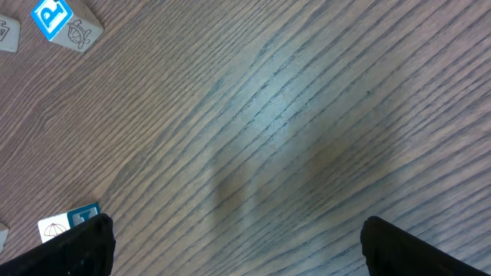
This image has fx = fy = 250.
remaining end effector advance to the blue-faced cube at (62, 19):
0.136 meters.
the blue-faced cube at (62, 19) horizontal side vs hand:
Left.
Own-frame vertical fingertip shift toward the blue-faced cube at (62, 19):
Up.
